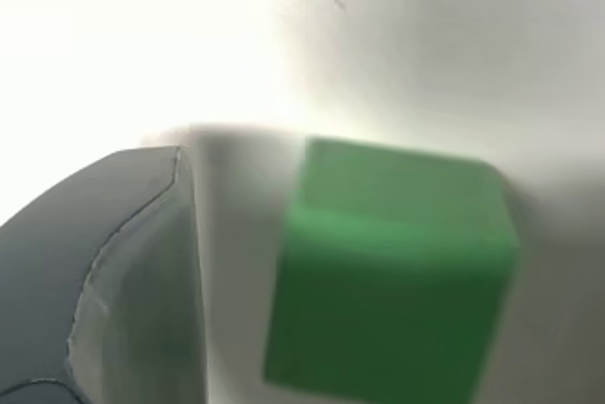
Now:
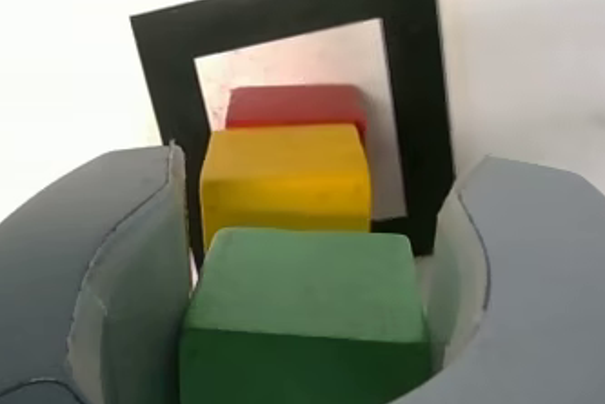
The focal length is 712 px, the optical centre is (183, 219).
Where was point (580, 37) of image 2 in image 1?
out of view
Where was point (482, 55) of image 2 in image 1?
out of view
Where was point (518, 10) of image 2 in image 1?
out of view
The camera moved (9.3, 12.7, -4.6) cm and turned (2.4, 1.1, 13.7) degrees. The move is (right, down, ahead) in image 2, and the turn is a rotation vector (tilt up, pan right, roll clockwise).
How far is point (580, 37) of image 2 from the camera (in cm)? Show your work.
Same point in image 1: out of view, so can't triangulate
Estimated depth ≈ 22.1 cm
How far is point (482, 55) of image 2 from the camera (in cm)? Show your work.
Same point in image 1: out of view, so can't triangulate
Estimated depth ≈ 22.7 cm
